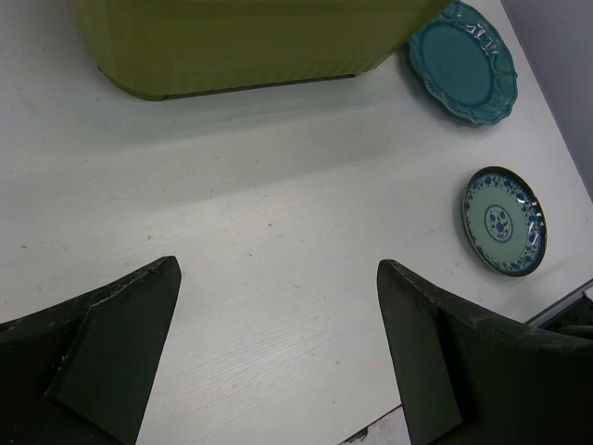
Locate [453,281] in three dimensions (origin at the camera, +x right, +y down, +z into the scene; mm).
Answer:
(200, 68, 442)

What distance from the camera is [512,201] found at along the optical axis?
0.507 m

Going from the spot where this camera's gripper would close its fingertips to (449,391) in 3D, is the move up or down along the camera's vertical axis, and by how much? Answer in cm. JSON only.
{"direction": "down", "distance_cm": 2.1}

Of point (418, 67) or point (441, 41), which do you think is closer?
point (418, 67)

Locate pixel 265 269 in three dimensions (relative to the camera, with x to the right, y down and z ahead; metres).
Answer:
(-0.024, 0.042, 0.358)

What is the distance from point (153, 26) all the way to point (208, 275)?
0.204 m

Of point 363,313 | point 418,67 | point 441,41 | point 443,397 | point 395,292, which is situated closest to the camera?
point 443,397

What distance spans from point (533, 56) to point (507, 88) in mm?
178

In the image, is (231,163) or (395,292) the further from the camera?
(231,163)

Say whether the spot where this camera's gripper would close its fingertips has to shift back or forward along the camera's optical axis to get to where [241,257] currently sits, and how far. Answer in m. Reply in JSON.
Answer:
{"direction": "forward", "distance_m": 0.203}

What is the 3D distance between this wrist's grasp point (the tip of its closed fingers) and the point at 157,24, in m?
0.191

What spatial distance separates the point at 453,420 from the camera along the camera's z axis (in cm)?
8.0

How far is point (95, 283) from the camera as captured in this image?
0.301 metres

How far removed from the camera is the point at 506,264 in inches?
18.60

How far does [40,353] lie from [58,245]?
26.9 cm

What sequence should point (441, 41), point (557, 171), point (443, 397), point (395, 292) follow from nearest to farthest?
point (443, 397), point (395, 292), point (441, 41), point (557, 171)

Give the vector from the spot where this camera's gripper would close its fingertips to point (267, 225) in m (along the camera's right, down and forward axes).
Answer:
(-0.017, -0.017, 0.219)

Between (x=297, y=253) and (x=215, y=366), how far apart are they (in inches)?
5.23

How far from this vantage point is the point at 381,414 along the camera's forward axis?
37.0 cm

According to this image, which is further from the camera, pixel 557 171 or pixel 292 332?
pixel 557 171

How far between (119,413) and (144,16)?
0.228 m

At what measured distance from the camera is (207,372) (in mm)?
318

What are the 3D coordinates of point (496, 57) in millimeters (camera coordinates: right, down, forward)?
(317, -259, 551)

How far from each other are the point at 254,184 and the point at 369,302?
0.176 m

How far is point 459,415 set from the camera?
7.7 cm

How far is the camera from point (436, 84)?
0.492 metres

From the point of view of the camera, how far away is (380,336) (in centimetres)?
38.9
